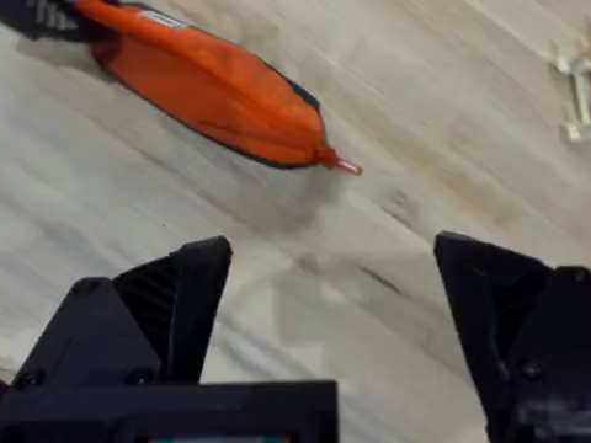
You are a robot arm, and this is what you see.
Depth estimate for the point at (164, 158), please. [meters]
About 0.446 m.

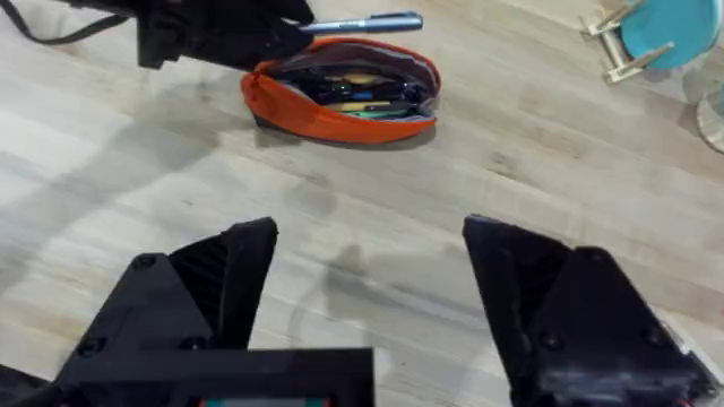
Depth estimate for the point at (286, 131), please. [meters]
About 0.515 m.

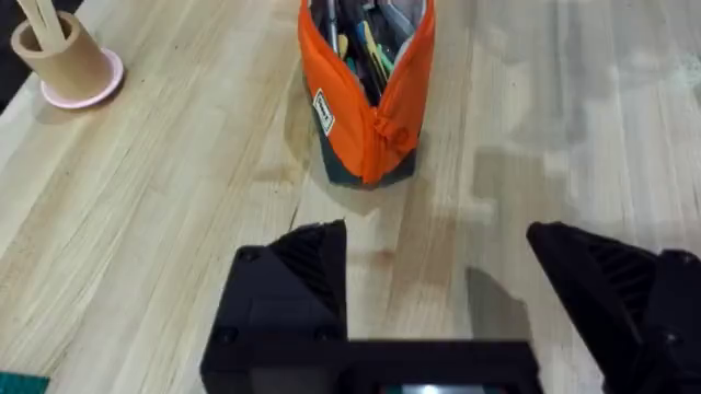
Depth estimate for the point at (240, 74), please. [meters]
About 0.412 m.

